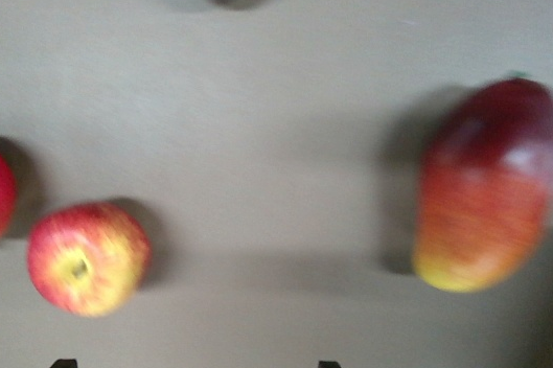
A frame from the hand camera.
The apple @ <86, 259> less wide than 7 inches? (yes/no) Yes.
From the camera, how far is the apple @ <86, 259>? 24.6 centimetres.
